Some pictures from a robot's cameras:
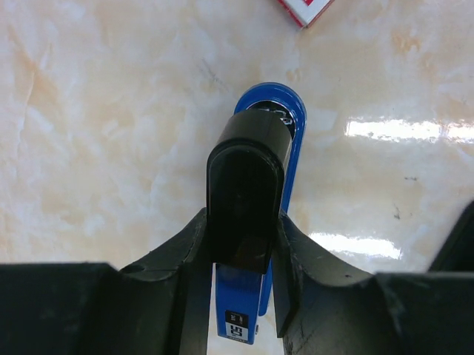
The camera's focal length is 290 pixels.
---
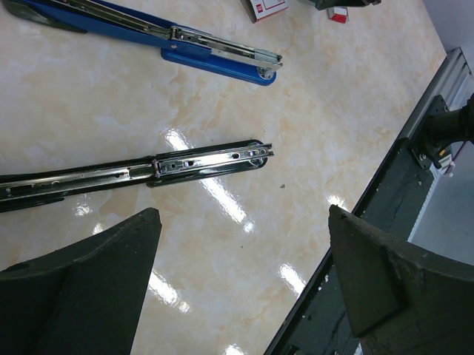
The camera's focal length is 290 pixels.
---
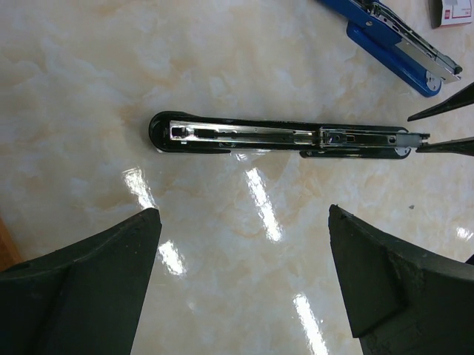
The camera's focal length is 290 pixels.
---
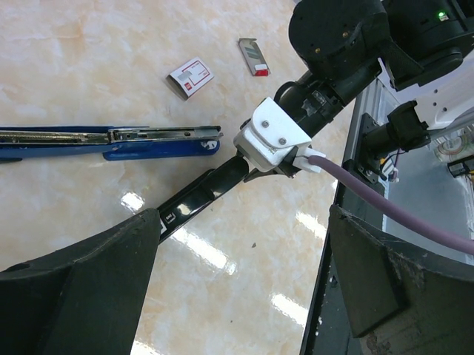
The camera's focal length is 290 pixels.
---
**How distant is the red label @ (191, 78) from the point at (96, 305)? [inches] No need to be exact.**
14 inches

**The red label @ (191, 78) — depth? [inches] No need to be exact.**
16 inches

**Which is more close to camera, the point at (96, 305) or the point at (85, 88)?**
The point at (96, 305)

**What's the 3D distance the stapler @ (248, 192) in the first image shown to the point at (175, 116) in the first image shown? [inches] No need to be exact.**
4 inches

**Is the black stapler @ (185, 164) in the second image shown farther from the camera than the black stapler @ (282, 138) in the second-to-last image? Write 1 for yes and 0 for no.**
1

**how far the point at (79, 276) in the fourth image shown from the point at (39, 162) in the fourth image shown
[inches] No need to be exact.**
10 inches

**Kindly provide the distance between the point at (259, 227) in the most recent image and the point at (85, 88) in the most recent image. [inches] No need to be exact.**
11 inches

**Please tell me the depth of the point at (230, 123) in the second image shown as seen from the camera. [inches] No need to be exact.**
14 inches

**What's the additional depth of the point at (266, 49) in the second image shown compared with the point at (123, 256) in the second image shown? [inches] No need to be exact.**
11 inches

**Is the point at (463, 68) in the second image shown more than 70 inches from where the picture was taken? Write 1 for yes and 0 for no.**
0

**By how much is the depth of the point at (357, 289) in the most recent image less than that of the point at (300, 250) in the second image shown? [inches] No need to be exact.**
11 inches

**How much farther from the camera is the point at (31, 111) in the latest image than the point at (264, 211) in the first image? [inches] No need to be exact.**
7 inches

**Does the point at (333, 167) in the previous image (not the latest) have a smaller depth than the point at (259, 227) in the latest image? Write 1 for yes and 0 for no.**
1

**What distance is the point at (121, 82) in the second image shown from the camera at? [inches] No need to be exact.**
11 inches

